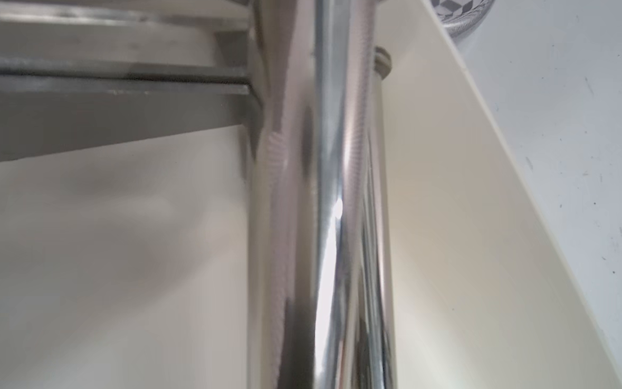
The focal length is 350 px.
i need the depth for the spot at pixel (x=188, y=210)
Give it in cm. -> 14.6 cm or so.
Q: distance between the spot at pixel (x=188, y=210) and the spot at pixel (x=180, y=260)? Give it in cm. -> 2.0 cm
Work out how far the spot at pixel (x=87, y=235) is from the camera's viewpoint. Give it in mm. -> I'd estimate 126 mm.
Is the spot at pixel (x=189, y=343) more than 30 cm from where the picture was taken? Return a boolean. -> False
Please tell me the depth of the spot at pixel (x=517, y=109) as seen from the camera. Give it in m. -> Looks like 0.277 m.
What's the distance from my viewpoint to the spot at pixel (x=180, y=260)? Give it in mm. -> 142 mm.
